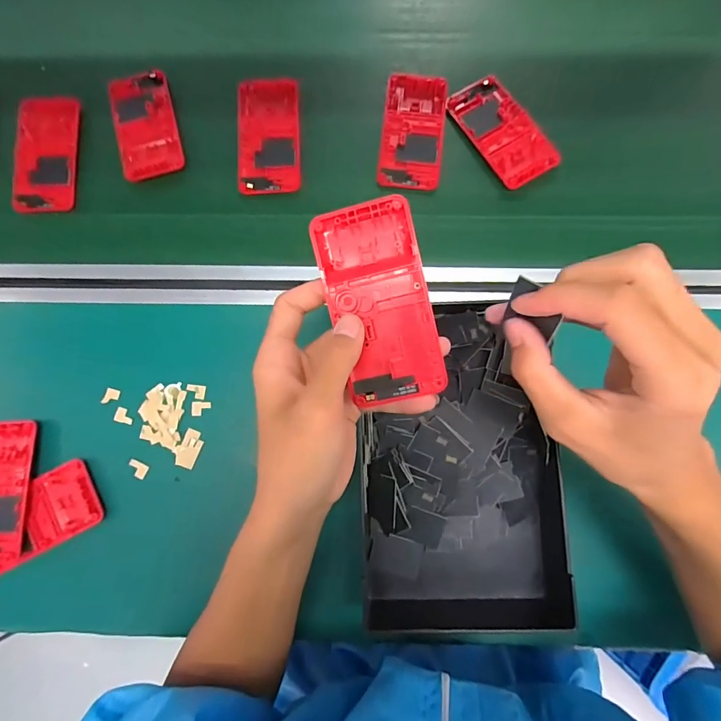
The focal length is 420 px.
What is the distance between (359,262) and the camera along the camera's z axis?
265 mm

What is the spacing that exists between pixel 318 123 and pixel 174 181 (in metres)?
0.32

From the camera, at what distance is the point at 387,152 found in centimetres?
43.0

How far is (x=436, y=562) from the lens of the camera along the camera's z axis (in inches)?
14.05

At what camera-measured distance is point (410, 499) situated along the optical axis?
35.4cm

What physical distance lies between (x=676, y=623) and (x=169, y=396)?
482mm

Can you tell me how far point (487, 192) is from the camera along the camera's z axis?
0.42 metres

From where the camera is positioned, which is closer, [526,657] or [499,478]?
[499,478]

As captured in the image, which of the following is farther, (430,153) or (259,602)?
(430,153)

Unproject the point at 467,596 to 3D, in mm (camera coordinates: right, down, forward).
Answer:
(91, 201, 359)

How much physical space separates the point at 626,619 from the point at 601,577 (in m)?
0.04

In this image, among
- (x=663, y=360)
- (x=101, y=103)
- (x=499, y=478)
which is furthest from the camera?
(x=101, y=103)

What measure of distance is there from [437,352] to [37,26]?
31.68 inches

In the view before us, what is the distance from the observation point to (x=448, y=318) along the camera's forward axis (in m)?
0.35

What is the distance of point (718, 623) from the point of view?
282 mm

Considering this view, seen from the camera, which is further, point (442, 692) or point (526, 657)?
point (526, 657)

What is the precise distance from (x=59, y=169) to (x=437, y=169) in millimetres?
381

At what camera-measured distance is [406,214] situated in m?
0.25

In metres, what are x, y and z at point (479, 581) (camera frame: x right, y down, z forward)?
(0.102, 0.189, 0.362)

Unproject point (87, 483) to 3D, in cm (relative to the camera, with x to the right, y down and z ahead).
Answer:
(-24.6, 11.1, 38.1)

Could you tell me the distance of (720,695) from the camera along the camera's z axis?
24.9 cm

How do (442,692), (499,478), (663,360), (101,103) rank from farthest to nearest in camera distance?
1. (101,103)
2. (499,478)
3. (442,692)
4. (663,360)

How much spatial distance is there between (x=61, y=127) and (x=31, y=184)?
0.07 metres
